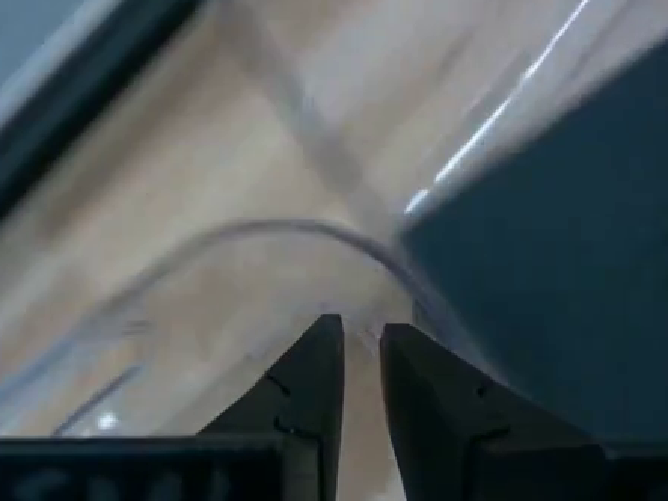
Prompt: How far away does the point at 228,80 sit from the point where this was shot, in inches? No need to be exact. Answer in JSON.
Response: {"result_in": 9}

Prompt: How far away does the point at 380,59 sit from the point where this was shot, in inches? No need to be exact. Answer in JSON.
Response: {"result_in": 9}

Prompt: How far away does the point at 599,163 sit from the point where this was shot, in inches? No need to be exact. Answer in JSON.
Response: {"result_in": 8}

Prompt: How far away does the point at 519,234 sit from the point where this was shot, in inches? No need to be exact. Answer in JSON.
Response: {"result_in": 8}

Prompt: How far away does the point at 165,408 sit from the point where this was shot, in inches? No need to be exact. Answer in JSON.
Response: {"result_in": 8}

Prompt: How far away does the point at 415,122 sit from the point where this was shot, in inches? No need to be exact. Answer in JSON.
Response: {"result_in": 9}

